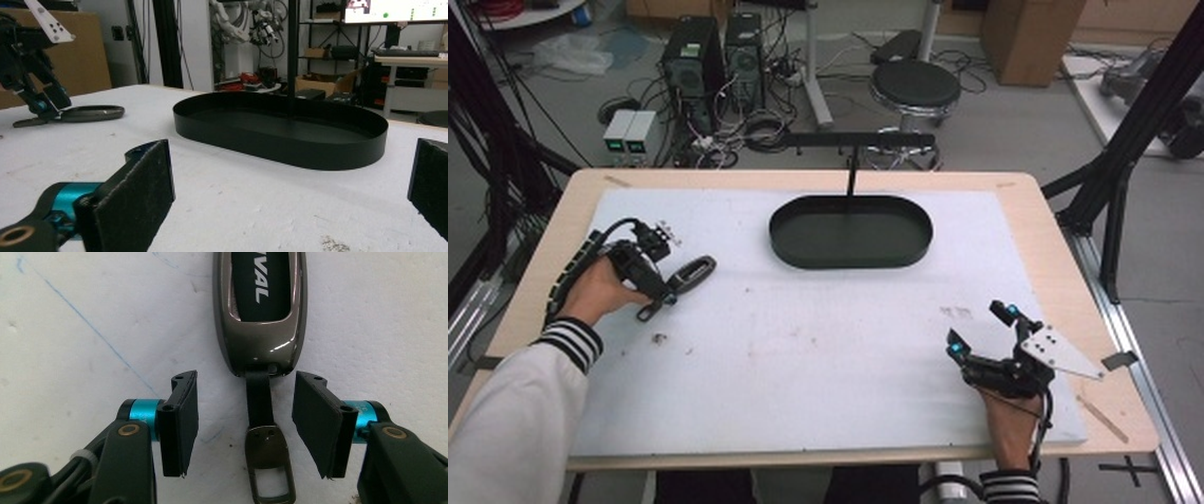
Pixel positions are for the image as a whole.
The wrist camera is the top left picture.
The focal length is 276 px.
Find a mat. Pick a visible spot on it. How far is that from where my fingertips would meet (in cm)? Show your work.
Where the fingertips would meet: at (283, 157), depth: about 11.2 cm
Mat: at (279, 144), depth: about 28.7 cm
Forward = object depth - fingertip depth = 28.7 - 11.2 = 17.5 cm
Right of the fingertips: about 0.9 cm
Down from the fingertips: about -0.3 cm
Distance = sqrt(forward^2 + right^2 + down^2) = sqrt(17.5^2 + 0.9^2 + (-0.3)^2) = 17.5 cm
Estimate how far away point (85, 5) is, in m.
2.201
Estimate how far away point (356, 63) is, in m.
2.911
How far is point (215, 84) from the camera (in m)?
3.019
